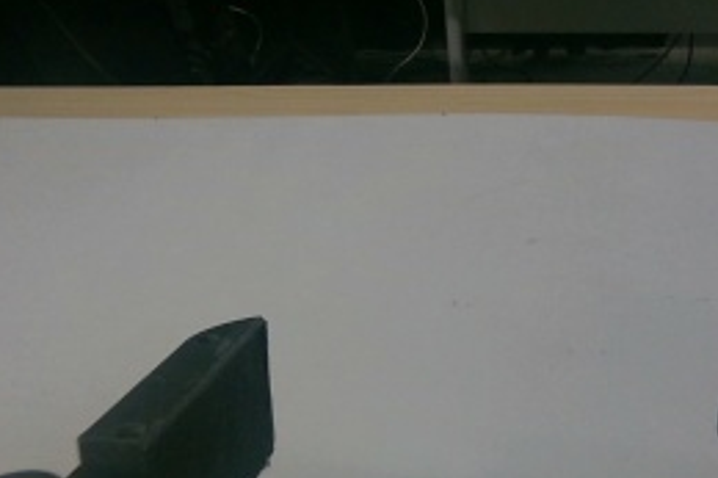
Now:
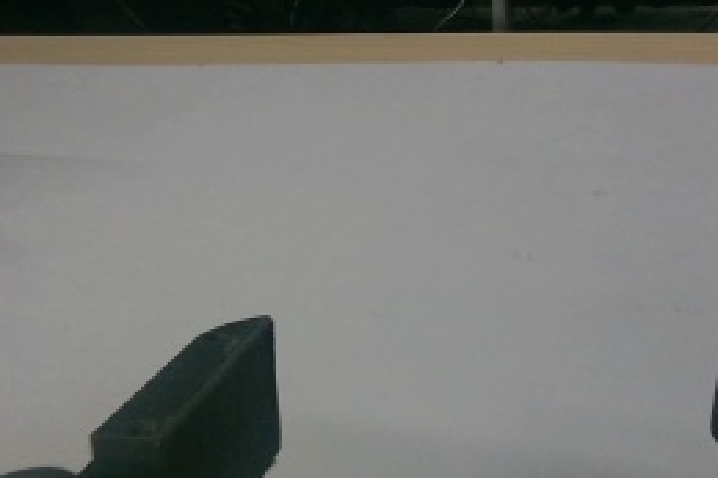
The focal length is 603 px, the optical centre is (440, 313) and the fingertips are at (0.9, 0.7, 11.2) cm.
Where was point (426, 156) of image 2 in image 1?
[373, 205]
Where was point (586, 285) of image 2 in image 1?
[521, 328]
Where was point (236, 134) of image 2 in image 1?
[191, 185]
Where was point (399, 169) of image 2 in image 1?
[347, 218]
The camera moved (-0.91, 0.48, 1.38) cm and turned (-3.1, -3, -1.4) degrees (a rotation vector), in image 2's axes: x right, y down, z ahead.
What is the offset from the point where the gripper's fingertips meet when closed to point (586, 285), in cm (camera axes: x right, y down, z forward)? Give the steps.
Match in image 1: (521, 328)
Lens distortion: small
Corrected for the turn = (521, 328) rotated by (3.1, 3, 1.4) degrees = (553, 298)
Shift in x = 553 − 586 = -33 px
Pixels from centre = 553 − 440 = 113 px
Depth = (focal length × move right − pixels from centre × move ahead) / shift = (603 × (-0.91) − 113 × 1.38) / (-33) = (-548.73 − 155.94) / (-33) = -704.67 / (-33) = 21.4 cm
Right of the camera = (x − centre x) × depth / focal length = (586 − 440) × 21.4 / 603 = 5.2 cm
Down from the camera = (y − centre y) × depth / focal length = (285 − 313) × 21.4 / 603 = -1.0 cm
From the fingertips = (right, down, depth) − fingertips = (5.2, -1.0, 21.4) − (0.9, 0.7, 11.2) = (4.3, -1.7, 10.2) cm
Between the fingers? no
